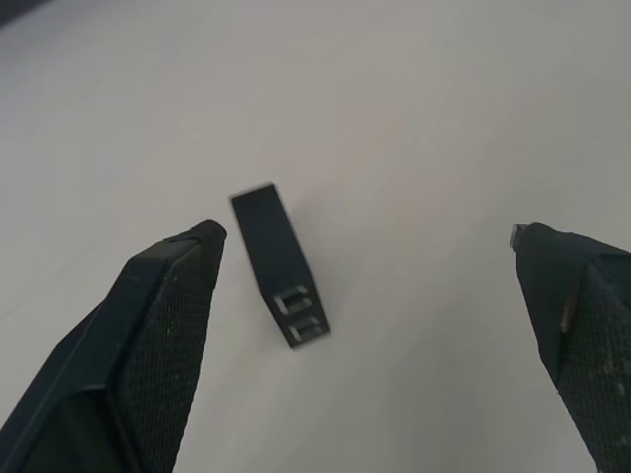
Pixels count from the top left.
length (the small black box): 6 cm
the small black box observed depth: 16 cm
